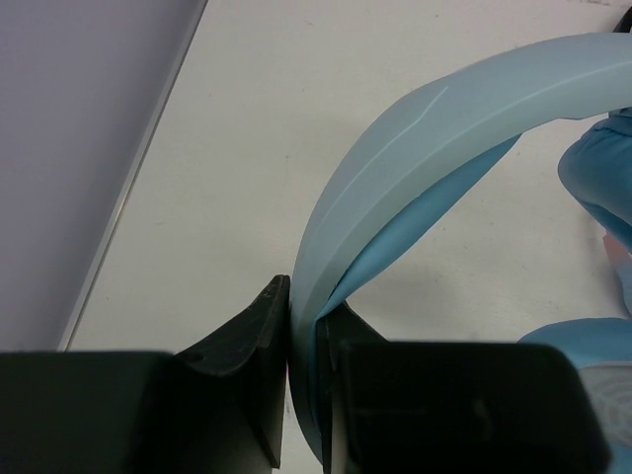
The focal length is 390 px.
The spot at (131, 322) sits 439 mm from the camera.
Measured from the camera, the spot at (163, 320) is 436 mm away.
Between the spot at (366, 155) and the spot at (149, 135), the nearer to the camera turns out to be the spot at (366, 155).
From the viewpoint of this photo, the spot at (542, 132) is 444 mm away.
